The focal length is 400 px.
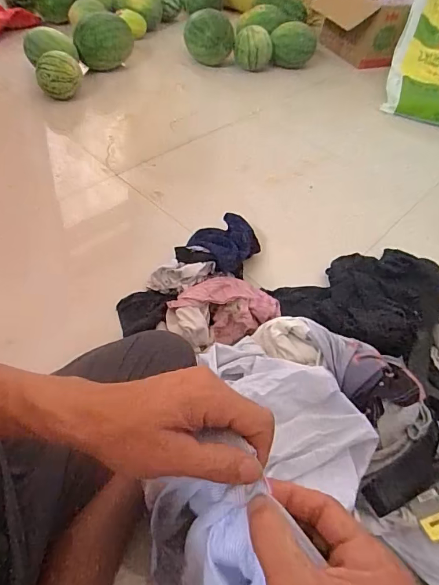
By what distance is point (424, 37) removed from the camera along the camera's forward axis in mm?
1493

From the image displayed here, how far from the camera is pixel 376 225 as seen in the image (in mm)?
1053

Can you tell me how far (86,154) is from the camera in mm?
1098

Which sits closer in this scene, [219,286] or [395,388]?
[395,388]

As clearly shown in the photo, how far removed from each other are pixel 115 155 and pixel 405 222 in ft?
2.66

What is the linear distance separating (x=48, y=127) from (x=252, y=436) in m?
1.30

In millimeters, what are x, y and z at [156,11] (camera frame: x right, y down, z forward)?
(-284, -1254, 1652)

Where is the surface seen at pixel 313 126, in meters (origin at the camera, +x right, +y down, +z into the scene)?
(0.306, -0.558, 1.316)

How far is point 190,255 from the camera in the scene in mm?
790

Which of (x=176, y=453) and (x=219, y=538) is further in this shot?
(x=219, y=538)

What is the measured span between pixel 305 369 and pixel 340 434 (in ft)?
0.31

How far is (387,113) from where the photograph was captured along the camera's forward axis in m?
1.41

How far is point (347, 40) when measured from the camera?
1.58 m

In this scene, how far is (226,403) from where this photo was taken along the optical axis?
0.840 ft

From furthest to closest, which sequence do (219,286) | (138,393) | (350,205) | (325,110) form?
(325,110) > (350,205) > (219,286) > (138,393)

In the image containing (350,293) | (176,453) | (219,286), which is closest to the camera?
(176,453)

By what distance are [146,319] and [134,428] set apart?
510 millimetres

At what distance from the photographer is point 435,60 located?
149.5cm

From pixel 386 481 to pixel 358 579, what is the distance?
41.6 cm

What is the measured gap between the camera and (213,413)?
25.6cm

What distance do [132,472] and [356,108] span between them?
4.796ft

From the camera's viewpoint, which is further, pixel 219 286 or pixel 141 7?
pixel 141 7

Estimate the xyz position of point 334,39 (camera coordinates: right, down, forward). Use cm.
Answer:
(45.6, -102.6, 157.7)
